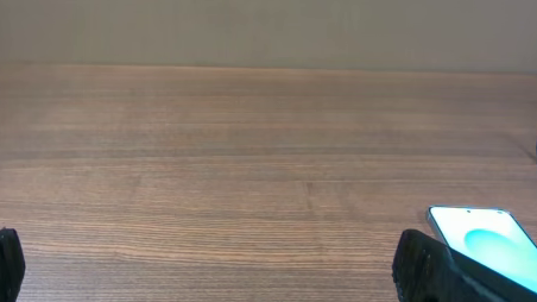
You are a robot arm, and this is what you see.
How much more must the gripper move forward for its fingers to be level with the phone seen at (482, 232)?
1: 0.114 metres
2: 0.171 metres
2
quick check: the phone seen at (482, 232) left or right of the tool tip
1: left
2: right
2
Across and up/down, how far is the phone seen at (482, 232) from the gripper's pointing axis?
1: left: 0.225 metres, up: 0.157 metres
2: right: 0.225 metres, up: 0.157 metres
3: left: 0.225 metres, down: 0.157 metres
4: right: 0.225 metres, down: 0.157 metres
4
